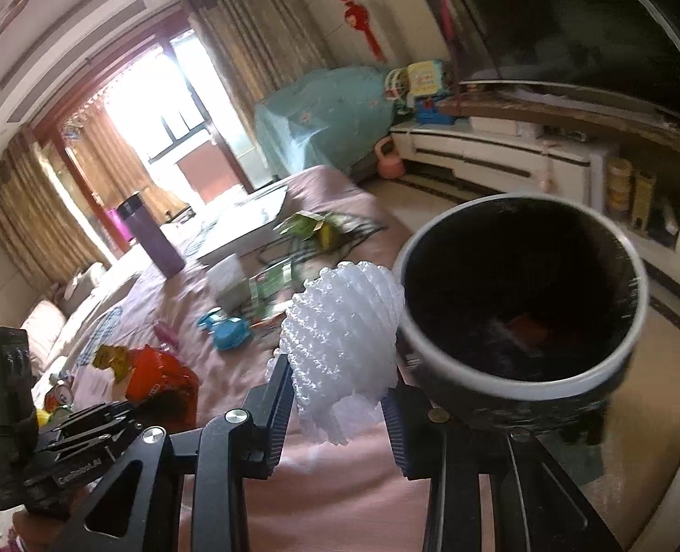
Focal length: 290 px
### The surface at (318, 488) — depth?
14 cm

### Let me know the depth of the surface at (129, 124).
252 cm

### How far is the surface at (402, 207) to the surface at (129, 124)?
360 cm

### Not the pixel distance, the real one: how far is the surface at (405, 53) from the surface at (216, 201)?
285 cm

### What is the true 3D distance from the surface at (142, 255) to the surface at (295, 131)?
128 cm

